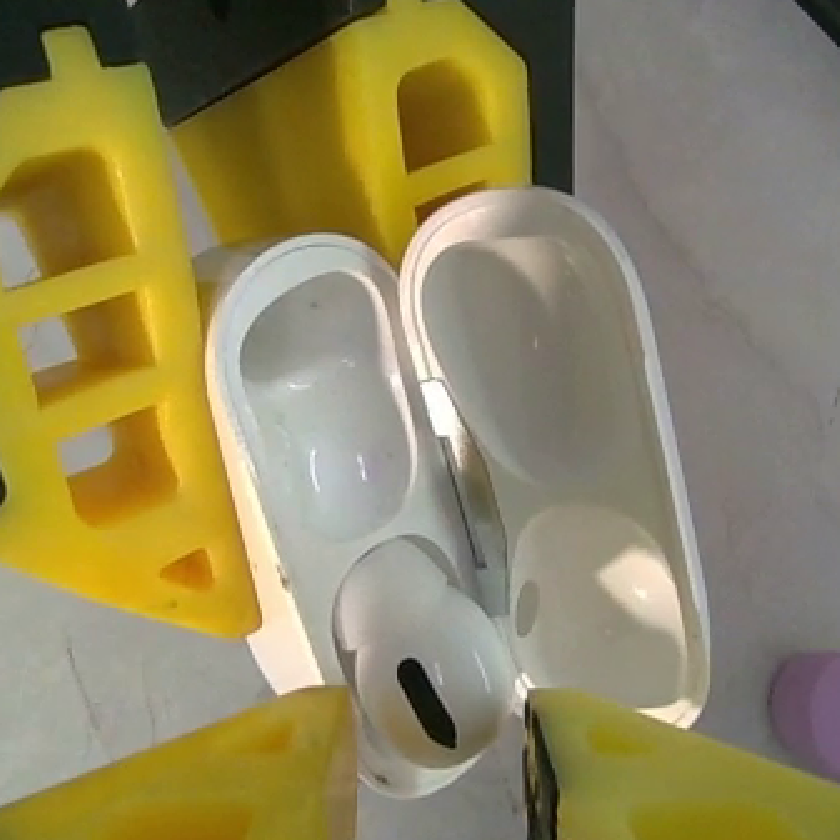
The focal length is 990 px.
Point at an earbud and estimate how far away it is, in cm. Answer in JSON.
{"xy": [418, 668], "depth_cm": 9.4}
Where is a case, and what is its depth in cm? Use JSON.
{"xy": [326, 393], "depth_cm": 9.7}
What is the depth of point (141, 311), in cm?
8.8
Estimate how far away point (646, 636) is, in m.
0.100
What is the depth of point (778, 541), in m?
0.362
